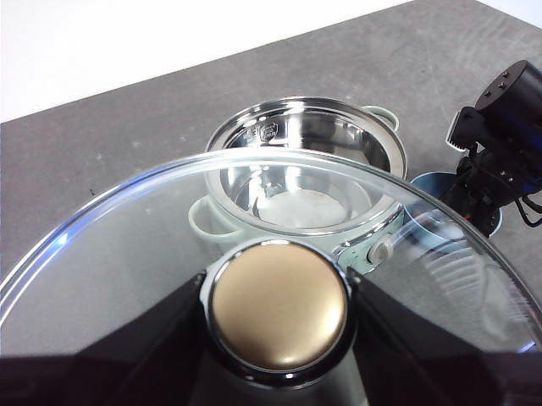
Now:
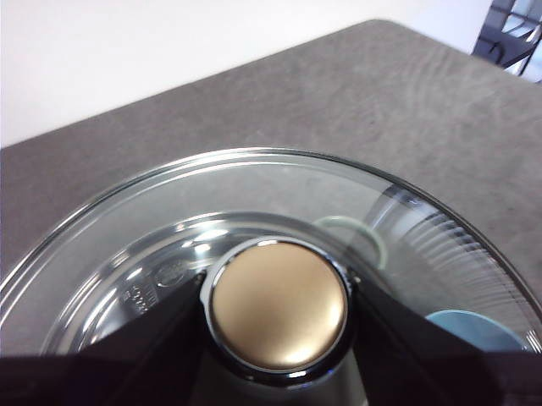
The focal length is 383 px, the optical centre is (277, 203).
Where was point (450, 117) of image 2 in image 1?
[491, 70]
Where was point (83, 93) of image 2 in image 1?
[209, 42]
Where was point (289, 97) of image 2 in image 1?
[358, 51]
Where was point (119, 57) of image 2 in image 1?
[236, 17]
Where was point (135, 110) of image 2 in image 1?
[242, 57]
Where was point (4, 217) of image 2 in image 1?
[160, 116]
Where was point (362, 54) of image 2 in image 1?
[427, 20]
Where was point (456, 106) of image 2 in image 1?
[500, 62]
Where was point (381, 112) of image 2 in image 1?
[433, 64]
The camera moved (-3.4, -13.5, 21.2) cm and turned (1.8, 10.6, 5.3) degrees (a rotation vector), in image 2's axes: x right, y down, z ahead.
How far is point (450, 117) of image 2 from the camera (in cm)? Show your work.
Match in image 1: (491, 70)
Lens distortion: small
Without the rotation = (491, 70) rotated by (-1.8, -10.6, -5.3) degrees = (393, 78)
Parallax in x = 393 - 450 = -57 px
Pixels from centre = 393 - 277 = 116 px
Depth = (focal length * move right - pixels from centre * move ahead) / parallax = (383 * (-3.4) - 116 * 21.2) / (-57) = (-1302.2 - 2459.2) / (-57) = -3761.4 / (-57) = 66.0 cm
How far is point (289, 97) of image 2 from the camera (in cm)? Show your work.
Match in image 1: (358, 51)
Lens distortion: small
Without the rotation = (358, 51) rotated by (-1.8, -10.6, -5.3) degrees = (272, 64)
Parallax in y = 64 - 97 = -33 px
Pixels from centre = 64 - 203 = -139 px
Depth = (focal length * move down - pixels from centre * move ahead) / parallax = (383 * (-13.5) - (-139) * 21.2) / (-33) = (-5170.5 - (-2946.8)) / (-33) = -2223.7 / (-33) = 67.4 cm
